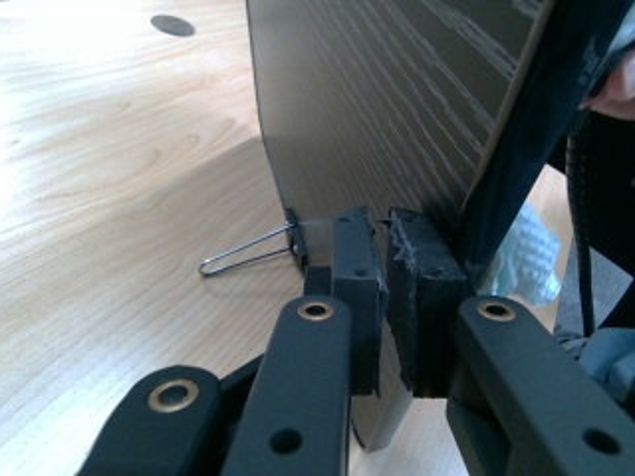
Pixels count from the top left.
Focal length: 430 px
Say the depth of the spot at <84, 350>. 9.3 inches
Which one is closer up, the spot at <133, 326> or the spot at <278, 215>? The spot at <133, 326>
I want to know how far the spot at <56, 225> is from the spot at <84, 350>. 3.6 inches
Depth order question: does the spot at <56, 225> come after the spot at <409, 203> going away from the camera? Yep
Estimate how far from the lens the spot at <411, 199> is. 4.5 inches
